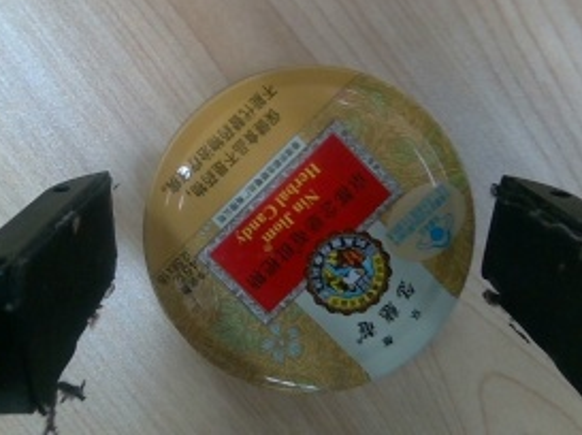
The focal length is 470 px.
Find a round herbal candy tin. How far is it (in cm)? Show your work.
Location: (308, 216)
Edge pixels: (146, 228), (472, 228)
Apparent size = 472 - 146 = 326 px
Physical size ≈ 6.9 cm
Distance from the camera = focal length * physical size / apparent size = 470 * 6.9 / 326 = 9.9 cm
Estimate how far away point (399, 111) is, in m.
0.096
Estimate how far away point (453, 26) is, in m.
0.118
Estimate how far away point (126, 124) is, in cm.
11.7
